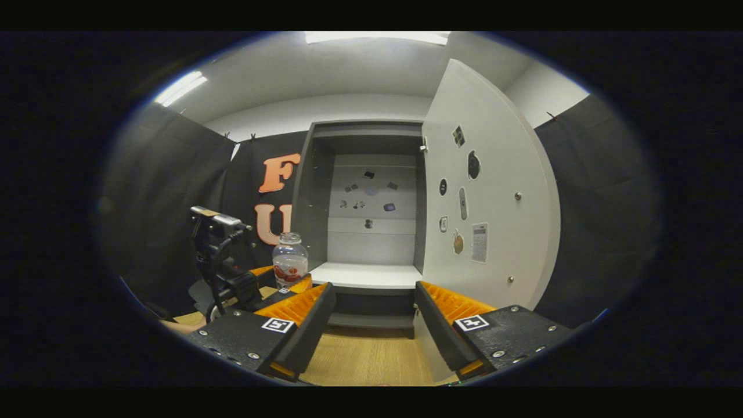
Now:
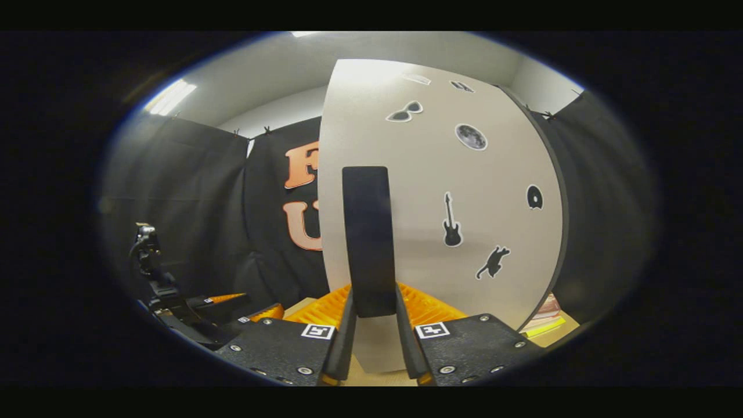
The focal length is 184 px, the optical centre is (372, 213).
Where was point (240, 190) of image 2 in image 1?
[221, 188]
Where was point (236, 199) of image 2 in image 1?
[217, 195]
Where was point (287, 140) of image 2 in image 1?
[267, 150]
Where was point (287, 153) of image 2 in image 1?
[265, 161]
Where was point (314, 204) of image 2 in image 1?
[280, 208]
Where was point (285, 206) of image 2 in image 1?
[257, 207]
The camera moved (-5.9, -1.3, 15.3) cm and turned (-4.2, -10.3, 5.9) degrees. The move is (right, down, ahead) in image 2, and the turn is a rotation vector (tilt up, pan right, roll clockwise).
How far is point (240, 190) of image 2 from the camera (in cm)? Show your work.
Match in image 1: (221, 188)
Lens distortion: too large to triangulate
Depth by eye ≈ 63.5 cm
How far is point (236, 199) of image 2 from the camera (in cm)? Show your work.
Match in image 1: (217, 195)
Lens distortion: too large to triangulate
Depth by eye ≈ 61.4 cm
